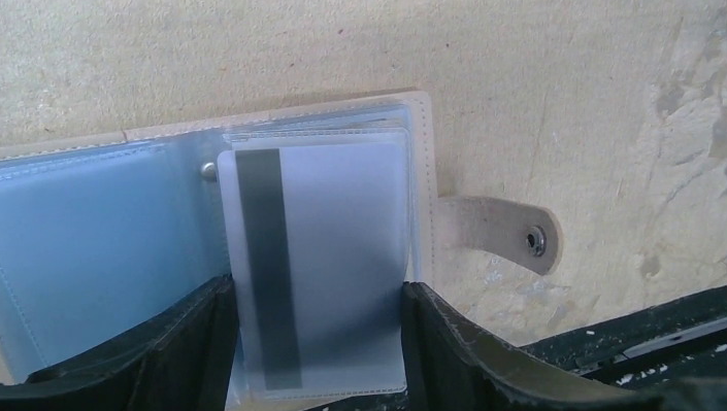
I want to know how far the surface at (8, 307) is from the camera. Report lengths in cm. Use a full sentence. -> Seen from the camera, the surface at (8, 307) lies at a depth of 13.1 cm.
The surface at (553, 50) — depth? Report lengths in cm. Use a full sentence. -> The distance between the camera and the surface at (553, 50) comes out to 17.8 cm.
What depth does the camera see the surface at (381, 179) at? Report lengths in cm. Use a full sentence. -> The photo places the surface at (381, 179) at a depth of 13.5 cm.
